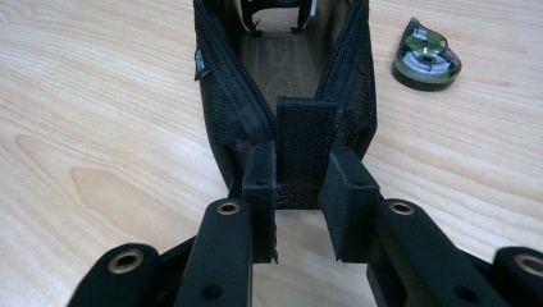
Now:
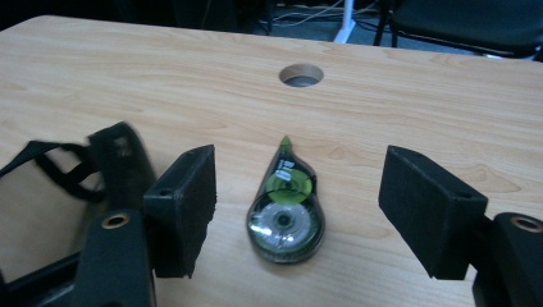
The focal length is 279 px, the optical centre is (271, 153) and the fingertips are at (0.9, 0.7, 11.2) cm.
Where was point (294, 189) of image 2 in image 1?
[431, 43]
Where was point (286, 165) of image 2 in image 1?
[420, 31]
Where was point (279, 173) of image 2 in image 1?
[416, 35]
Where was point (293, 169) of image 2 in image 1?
[427, 34]
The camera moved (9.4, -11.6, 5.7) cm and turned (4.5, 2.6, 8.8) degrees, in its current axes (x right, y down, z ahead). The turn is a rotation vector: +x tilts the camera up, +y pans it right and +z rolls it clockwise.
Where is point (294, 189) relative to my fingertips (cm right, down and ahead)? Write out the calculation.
Match in image 1: (431, 43)
Lens distortion: small
With the camera's turn undone = (431, 43) rotated by (-4.5, -2.6, -8.8) degrees = (394, 49)
Parallax in y = 49 - 189 = -140 px
Pixels from centre = 49 - 153 = -104 px
Depth = (focal length * move down - pixels from centre * move ahead) / parallax = (279 * (-11.6) - (-104) * 5.7) / (-140) = (-3236.4 - (-592.8)) / (-140) = -2643.6 / (-140) = 18.9 cm
Right of the camera = (x - centre x) * depth / focal length = (294 - 271) * 18.9 / 279 = 1.6 cm
Down from the camera = (y - centre y) * depth / focal length = (189 - 153) * 18.9 / 279 = 2.4 cm
Offset = (right, down, depth) - fingertips = (1.6, 2.4, 18.9) - (0.9, 0.7, 11.2) = (0.7, 1.7, 7.7) cm
Is that point where the fingertips would close? no
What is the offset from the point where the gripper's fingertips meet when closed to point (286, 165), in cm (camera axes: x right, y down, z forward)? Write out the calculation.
Match in image 1: (420, 31)
Lens distortion: small
With the camera's turn undone = (420, 31) rotated by (-4.5, -2.6, -8.8) degrees = (382, 39)
Parallax in y = 39 - 165 = -126 px
Pixels from centre = 39 - 153 = -114 px
Depth = (focal length * move down - pixels from centre * move ahead) / parallax = (279 * (-11.6) - (-114) * 5.7) / (-126) = (-3236.4 - (-649.8)) / (-126) = -2586.6 / (-126) = 20.5 cm
Right of the camera = (x - centre x) * depth / focal length = (286 - 271) * 20.5 / 279 = 1.1 cm
Down from the camera = (y - centre y) * depth / focal length = (165 - 153) * 20.5 / 279 = 0.9 cm
Offset = (right, down, depth) - fingertips = (1.1, 0.9, 20.5) - (0.9, 0.7, 11.2) = (0.2, 0.2, 9.3) cm
Is that point where the fingertips would close? no
